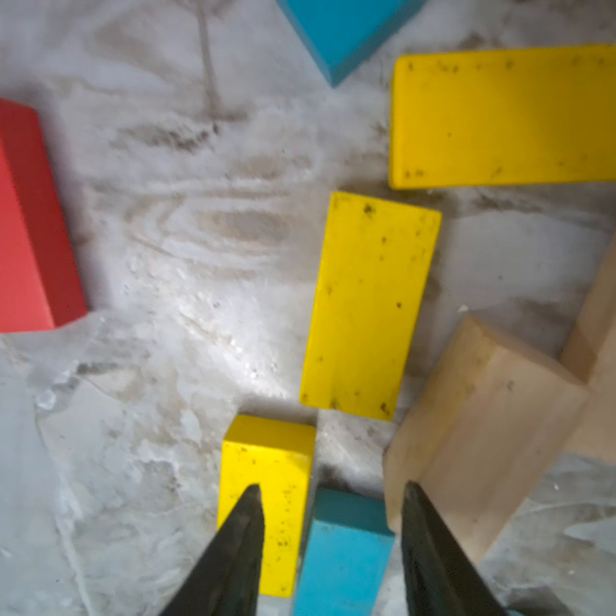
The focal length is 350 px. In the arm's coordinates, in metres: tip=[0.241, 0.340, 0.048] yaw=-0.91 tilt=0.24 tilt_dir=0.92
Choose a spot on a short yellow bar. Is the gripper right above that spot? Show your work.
Short yellow bar: pixel (268, 459)
Where the gripper would land: (340, 435)
Gap right in the picture ≈ -0.023 m
Gap up in the picture ≈ 0.000 m
Picture right, in the arm's axes = (cos(yaw), sin(yaw)) = (cos(-0.91), sin(-0.91)) = (0.614, -0.790)
Picture up, in the arm's axes = (-sin(yaw), cos(yaw)) = (0.790, 0.614)
Move = gap right × picture right + gap up × picture up = -0.023 × (0.614, -0.790) + 0.000 × (0.790, 0.614) = (-0.014, 0.018) m
Goal = tip + move = (0.241, 0.340) + (-0.014, 0.018) = (0.227, 0.358) m
Distance to move = √((-0.014)² + 0.018²) = 0.023 m
Lined up (within 0.02 m)? 0.023 ≥ 0.02, so no
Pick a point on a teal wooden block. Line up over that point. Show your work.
Teal wooden block: pixel (343, 538)
Where the gripper would land: (340, 435)
Gap right in the picture ≈ 0.001 m
Gap up in the picture ≈ -0.029 m
Picture right, in the arm's axes = (cos(yaw), sin(yaw)) = (cos(-0.91), sin(-0.91)) = (0.614, -0.790)
Picture up, in the arm's axes = (-sin(yaw), cos(yaw)) = (0.790, 0.614)
Move = gap right × picture right + gap up × picture up = 0.001 × (0.614, -0.790) + (-0.029) × (0.790, 0.614) = (-0.022, -0.019) m
Goal = tip + move = (0.241, 0.340) + (-0.022, -0.019) = (0.219, 0.321) m
Distance to move = √((-0.022)² + (-0.019)²) = 0.029 m
Already lined up (within 0.02 m)? 0.029 ≥ 0.02, so no
